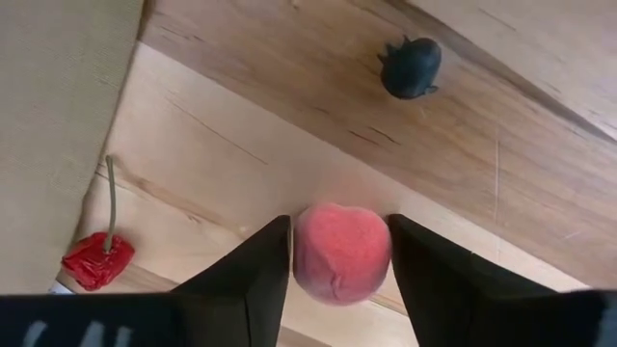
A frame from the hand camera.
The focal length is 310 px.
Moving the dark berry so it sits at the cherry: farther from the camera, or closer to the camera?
farther
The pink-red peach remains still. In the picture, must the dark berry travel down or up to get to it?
down
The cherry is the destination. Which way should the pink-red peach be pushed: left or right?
left
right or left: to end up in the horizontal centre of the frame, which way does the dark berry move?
left
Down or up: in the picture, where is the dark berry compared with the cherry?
up
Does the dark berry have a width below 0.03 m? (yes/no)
yes
